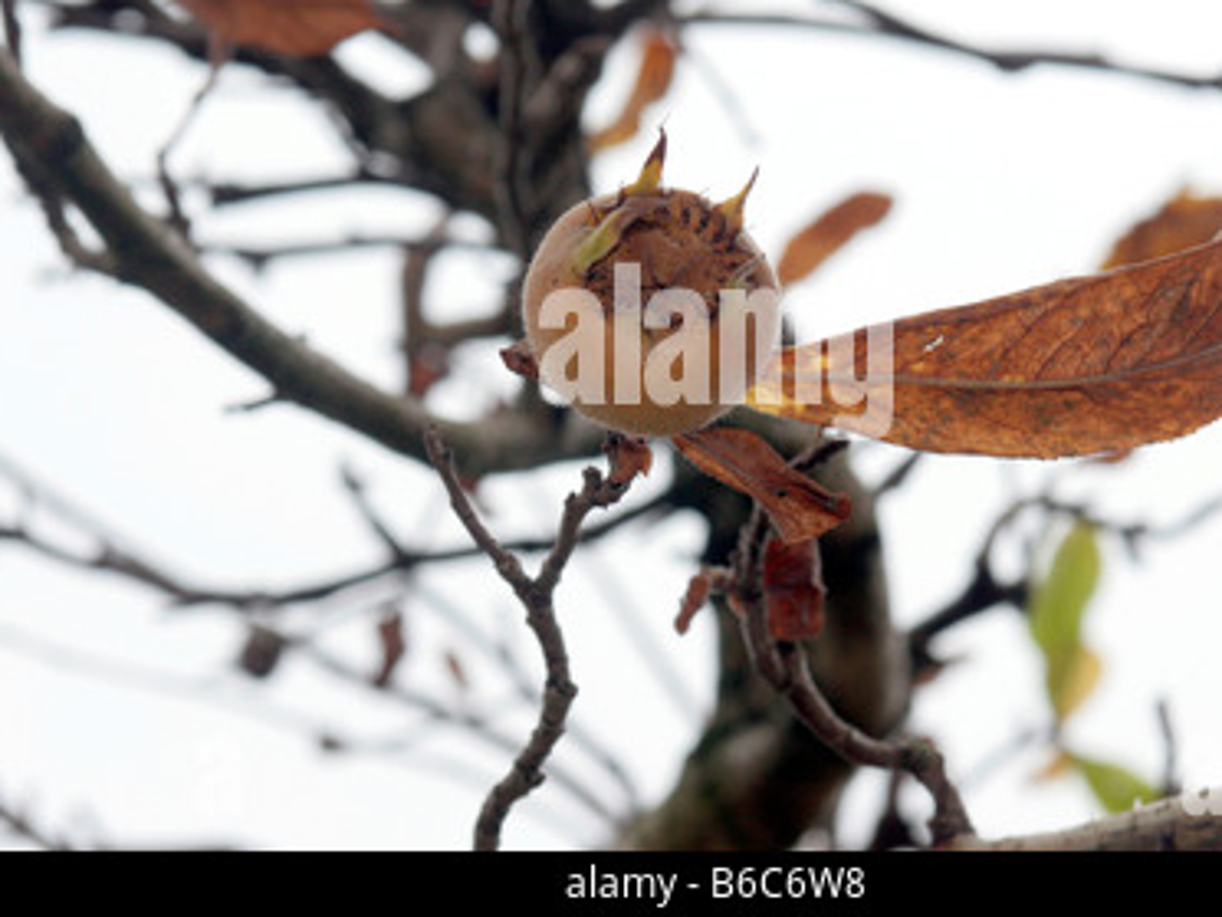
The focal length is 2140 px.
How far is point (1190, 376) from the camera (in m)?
0.299
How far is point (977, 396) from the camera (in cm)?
31.2
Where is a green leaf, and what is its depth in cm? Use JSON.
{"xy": [1065, 593], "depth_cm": 51.7}
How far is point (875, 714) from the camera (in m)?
0.510
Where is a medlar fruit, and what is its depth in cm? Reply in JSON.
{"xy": [652, 307], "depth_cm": 28.3}
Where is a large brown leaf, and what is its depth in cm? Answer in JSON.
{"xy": [1079, 350], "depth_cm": 30.8}
